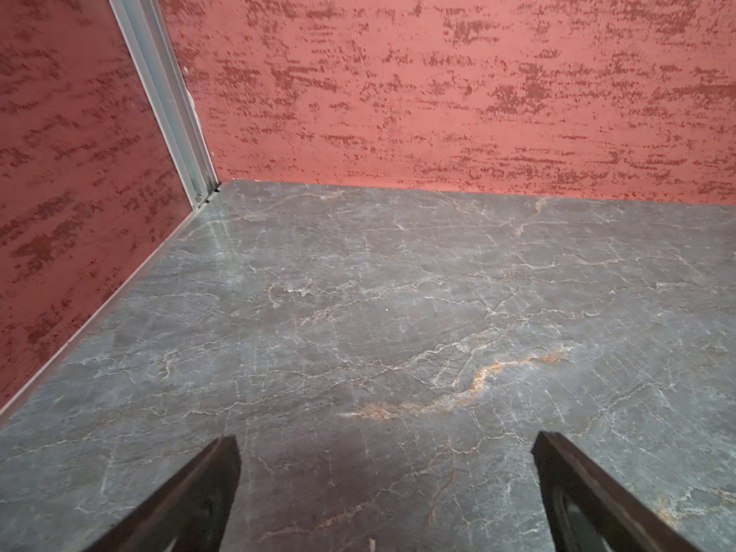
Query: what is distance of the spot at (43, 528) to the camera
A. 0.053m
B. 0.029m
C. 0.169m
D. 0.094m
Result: C.
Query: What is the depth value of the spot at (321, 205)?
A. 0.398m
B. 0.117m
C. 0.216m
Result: A.
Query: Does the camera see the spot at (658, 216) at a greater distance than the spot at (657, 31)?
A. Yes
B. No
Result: A.
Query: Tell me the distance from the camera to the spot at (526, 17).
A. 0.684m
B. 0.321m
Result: B.
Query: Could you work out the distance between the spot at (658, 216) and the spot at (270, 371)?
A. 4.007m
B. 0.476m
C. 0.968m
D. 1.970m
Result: B.
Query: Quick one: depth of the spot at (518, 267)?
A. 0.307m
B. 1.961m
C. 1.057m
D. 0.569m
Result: A.
